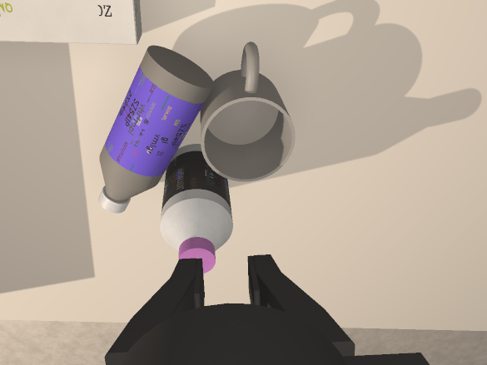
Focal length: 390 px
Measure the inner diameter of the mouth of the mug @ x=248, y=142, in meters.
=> 0.075
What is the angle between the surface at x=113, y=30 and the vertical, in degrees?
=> 90
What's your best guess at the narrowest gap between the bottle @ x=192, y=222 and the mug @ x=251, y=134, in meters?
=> 0.010
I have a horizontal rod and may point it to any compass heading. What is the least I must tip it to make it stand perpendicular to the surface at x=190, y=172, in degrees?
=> 0
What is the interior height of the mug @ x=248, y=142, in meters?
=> 0.065
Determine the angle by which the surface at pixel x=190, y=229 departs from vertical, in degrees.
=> 36
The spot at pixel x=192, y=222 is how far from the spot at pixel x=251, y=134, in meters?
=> 0.128
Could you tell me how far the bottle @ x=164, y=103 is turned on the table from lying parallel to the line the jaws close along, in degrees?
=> 58
